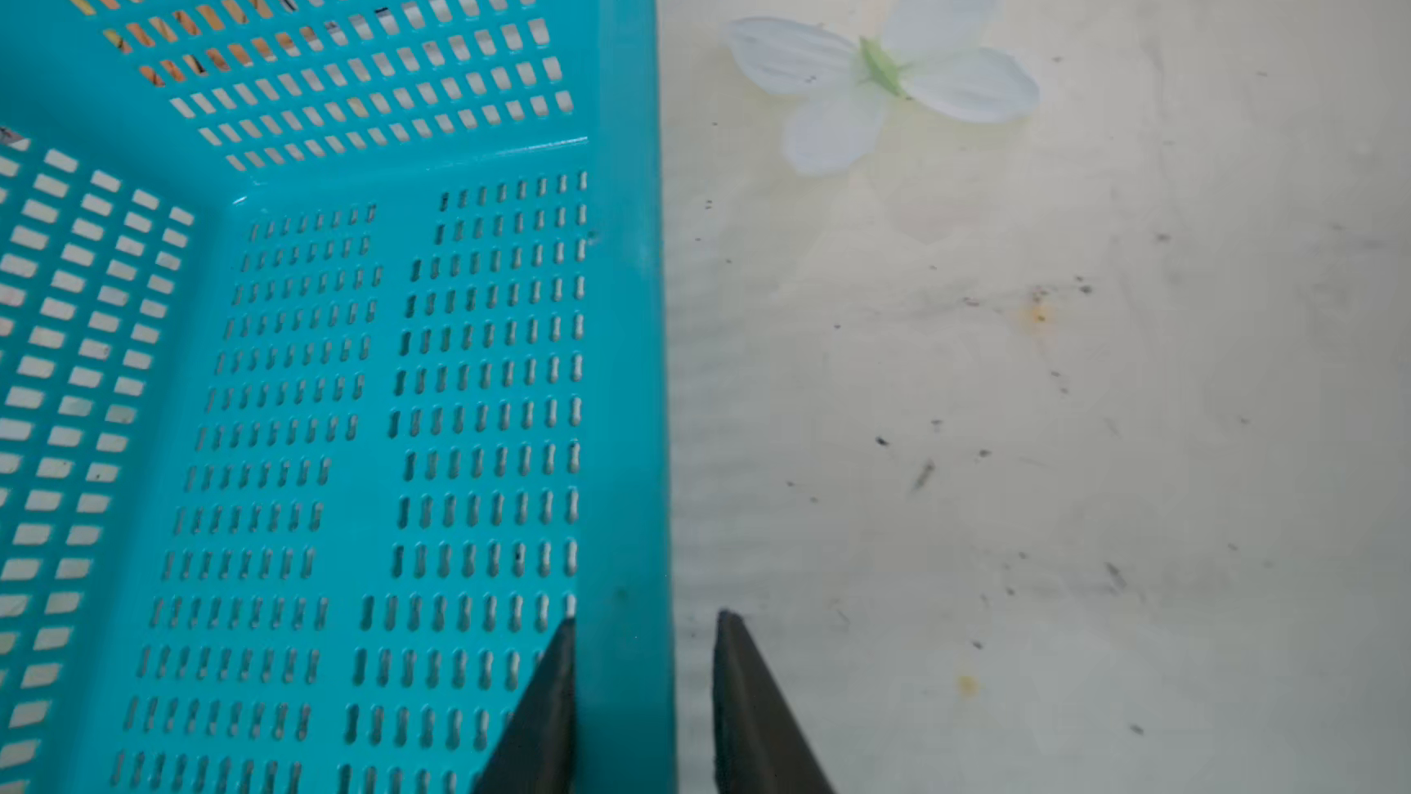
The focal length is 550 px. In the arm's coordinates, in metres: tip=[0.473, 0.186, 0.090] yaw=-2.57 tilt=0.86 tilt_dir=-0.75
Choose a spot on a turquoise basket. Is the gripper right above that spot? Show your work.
Turquoise basket: at (627, 239)
Going straight down, the gripper lands at: (716, 606)
Error right in the picture ~ 0.005 m (as if seen from straight overhead; perspective puts the point's pixel left of the landing spot)
Error up in the picture ~ 0.059 m
Picture right, in the arm's axes = (cos(yaw), sin(yaw)) = (cos(-2.57), sin(-2.57)) = (-0.841, -0.541)
Picture up, in the arm's axes = (-sin(yaw), cos(yaw)) = (0.541, -0.841)
Move = error right * picture right + error up * picture up = 0.005 * (-0.841, -0.541) + 0.059 * (0.541, -0.841) = (0.028, -0.052) m
New position = tip + move = (0.473, 0.186) + (0.028, -0.052) = (0.501, 0.134) m
Distance to move = sqrt(0.028**2 + (-0.052)**2) = 0.059 m
Lined up (within 0.02 m)? 0.059 >= 0.02, so no
